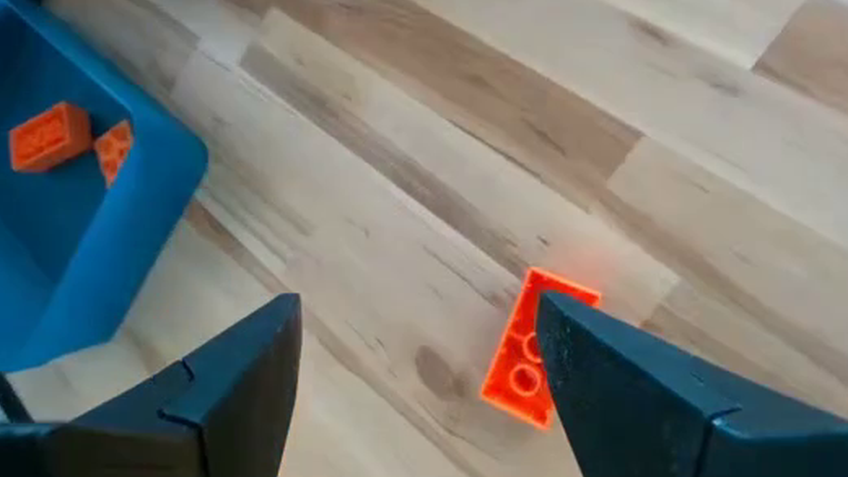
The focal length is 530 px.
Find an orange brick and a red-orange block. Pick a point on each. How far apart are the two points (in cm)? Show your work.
Orange brick: at (113, 145), depth: about 35.5 cm
Red-orange block: at (51, 139), depth: about 38.0 cm
Gap in the image plane: about 5.9 cm
Depth gap = 38.0 - 35.5 = 2.5 cm
Distance = sqrt(gap in the image plane^2 + depth gap^2) = sqrt(5.9^2 + 2.5^2) = 6.4 cm
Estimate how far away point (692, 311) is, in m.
0.23
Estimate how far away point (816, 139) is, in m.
0.21
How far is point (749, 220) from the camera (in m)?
0.22
